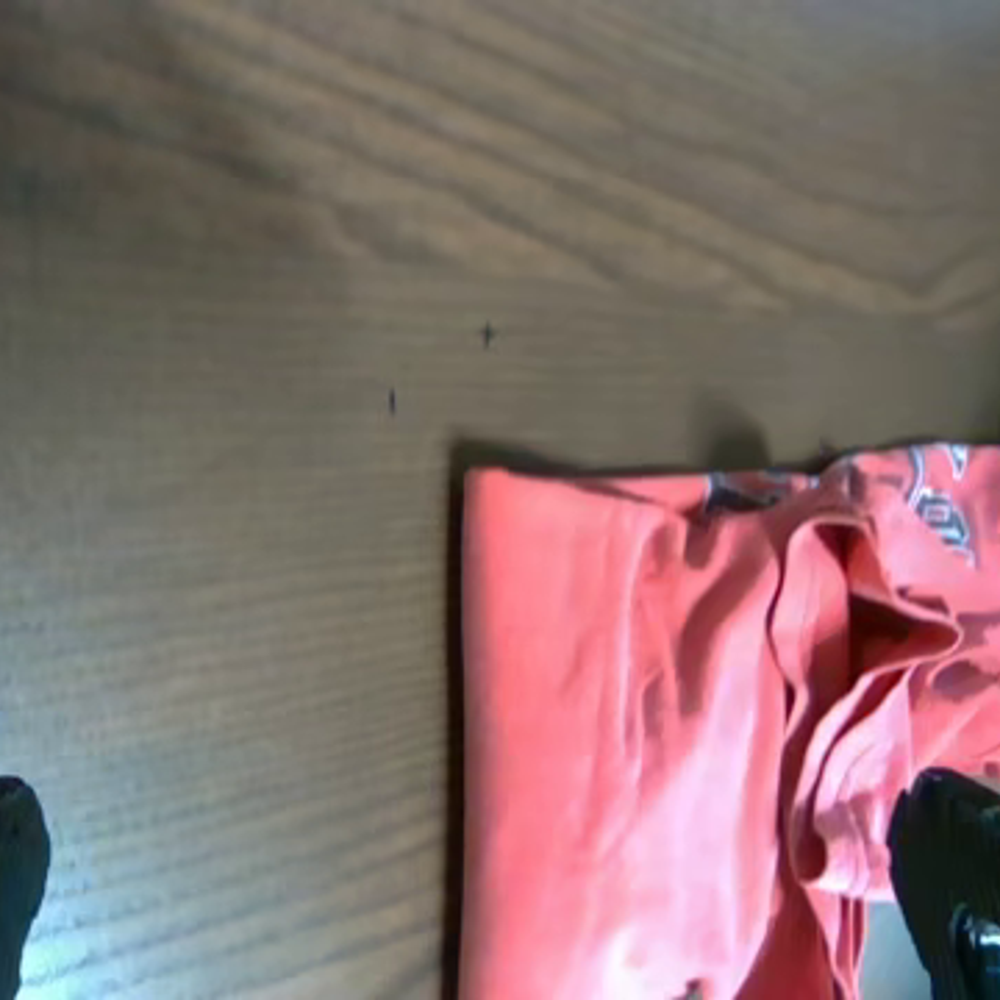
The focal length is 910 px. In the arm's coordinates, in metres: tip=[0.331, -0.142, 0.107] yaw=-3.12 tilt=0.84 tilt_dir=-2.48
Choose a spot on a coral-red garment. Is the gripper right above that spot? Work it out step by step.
Coral-red garment: at (762, 640)
Going straight down, the gripper lands at: (77, 664)
Offset right in the image ≈ 0.198 m
Offset up in the image ≈ -0.008 m, ignoring height (the point only appears above the landing spot because of the viewpoint)
Image right, in the arm's axes = (cos(yaw), sin(yaw)) = (cos(-3.12), sin(-3.12)) = (-1.000, -0.022)
Image up, in the arm's axes = (-sin(yaw), cos(yaw)) = (0.022, -1.000)
Move = offset right × image right + offset up × image up = 0.198 × (-1.000, -0.022) + (-0.008) × (0.022, -1.000) = (-0.198, 0.004) m
Goal = tip + move = (0.331, -0.142) + (-0.198, 0.004) = (0.133, -0.138) m
Length of the move = √((-0.198)² + 0.004²) = 0.198 m
Lined up (within 0.02 m)? 0.198 ≥ 0.02, so no
